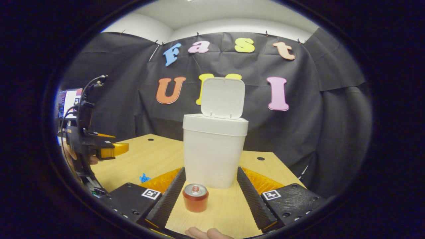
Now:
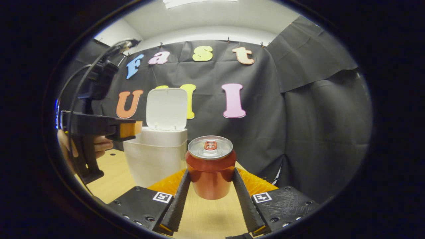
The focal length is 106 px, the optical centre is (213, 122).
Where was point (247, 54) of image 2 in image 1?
[288, 50]
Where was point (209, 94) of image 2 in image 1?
[254, 85]
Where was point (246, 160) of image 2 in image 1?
[282, 153]
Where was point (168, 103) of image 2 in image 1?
[225, 92]
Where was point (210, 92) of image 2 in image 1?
[255, 83]
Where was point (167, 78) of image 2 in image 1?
[211, 67]
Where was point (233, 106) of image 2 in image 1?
[278, 99]
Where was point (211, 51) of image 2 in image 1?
[252, 44]
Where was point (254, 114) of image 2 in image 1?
[295, 109]
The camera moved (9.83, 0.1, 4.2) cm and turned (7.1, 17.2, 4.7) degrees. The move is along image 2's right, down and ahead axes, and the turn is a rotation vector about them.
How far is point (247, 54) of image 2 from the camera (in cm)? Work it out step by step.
Same point in image 1: (288, 50)
Lens distortion: too large to triangulate
Estimated depth ≈ 78.9 cm
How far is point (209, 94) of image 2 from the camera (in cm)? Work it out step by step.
Same point in image 1: (254, 85)
Lens distortion: too large to triangulate
Estimated depth ≈ 79.2 cm
